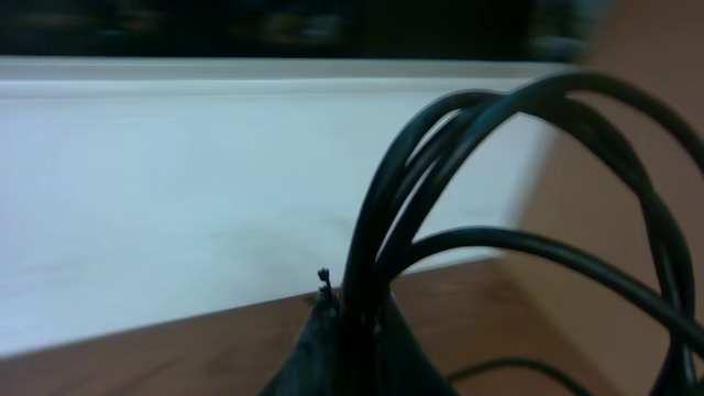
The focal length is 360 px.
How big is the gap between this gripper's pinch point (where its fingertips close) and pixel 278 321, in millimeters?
512

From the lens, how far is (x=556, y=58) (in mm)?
538

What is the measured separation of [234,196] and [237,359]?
24.1 cm

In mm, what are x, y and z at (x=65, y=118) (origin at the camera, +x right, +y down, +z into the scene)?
(-285, -79, 355)

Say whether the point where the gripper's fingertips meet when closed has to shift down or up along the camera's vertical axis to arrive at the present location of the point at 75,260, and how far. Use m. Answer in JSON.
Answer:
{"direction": "down", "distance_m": 0.044}

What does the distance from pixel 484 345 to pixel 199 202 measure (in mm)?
475

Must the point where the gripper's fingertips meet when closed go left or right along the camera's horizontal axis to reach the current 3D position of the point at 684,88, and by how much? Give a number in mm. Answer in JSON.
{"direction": "right", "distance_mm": 402}

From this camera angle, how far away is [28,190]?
0.379 metres

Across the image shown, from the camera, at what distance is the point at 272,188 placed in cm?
47.4

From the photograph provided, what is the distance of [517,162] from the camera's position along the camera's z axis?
60.9cm

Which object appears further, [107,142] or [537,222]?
[537,222]

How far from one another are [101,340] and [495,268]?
68.3 cm

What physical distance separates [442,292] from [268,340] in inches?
12.35

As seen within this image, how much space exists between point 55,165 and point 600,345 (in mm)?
797

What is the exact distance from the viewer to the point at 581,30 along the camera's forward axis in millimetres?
509

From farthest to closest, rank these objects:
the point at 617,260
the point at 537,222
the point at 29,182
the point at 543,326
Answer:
the point at 537,222 > the point at 543,326 > the point at 617,260 > the point at 29,182

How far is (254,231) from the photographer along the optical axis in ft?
1.643

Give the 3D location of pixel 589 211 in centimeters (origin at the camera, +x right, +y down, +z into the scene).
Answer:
(38.4, 2.4, 56.6)

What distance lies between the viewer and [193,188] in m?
0.437

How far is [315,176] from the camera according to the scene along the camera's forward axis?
48.6 centimetres

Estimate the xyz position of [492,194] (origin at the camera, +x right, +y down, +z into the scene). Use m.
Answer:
(0.256, -0.004, 0.636)

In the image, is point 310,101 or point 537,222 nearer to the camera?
point 310,101

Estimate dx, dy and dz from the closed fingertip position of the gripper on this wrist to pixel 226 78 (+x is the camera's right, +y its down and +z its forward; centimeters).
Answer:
(-13.4, -16.4, 29.6)

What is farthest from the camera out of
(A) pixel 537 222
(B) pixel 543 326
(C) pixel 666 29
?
(A) pixel 537 222

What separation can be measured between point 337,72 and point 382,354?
413 mm

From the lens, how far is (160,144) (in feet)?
1.307

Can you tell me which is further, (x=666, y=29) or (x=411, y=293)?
(x=411, y=293)
